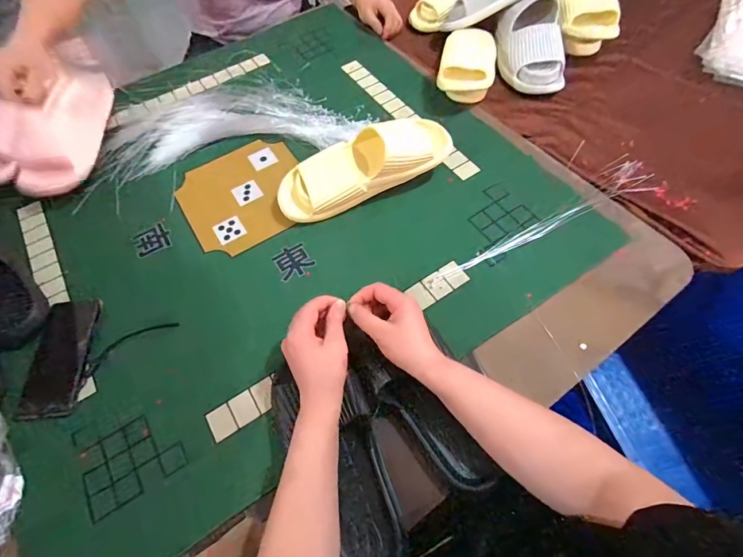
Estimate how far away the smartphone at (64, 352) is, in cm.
52.7
